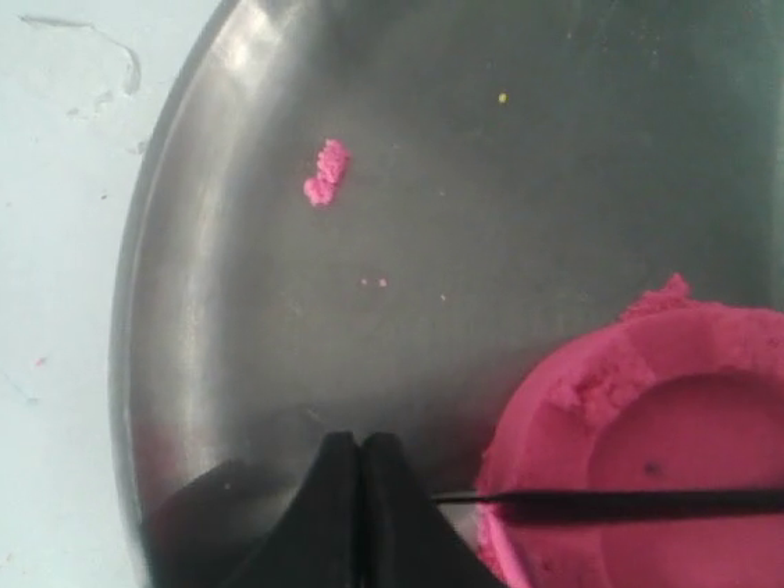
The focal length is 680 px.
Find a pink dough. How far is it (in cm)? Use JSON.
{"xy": [320, 188], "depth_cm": 15.3}
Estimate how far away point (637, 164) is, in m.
0.150
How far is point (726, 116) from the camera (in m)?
0.152
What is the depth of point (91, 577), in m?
0.145
